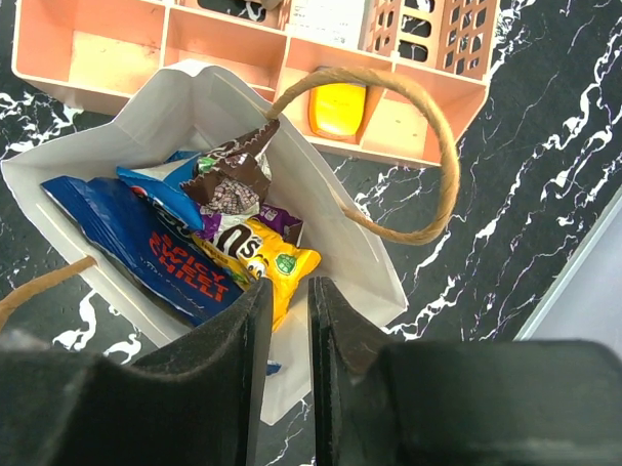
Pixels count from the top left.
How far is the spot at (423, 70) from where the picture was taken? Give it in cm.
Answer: 30.4cm
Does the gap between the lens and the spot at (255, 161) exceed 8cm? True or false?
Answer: true
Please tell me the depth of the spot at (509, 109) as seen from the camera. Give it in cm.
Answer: 42.5cm
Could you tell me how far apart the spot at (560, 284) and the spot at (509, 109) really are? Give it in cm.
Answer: 21.0cm
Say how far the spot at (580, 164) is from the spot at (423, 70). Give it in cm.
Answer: 26.9cm
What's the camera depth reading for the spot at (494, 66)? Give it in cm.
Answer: 41.6cm
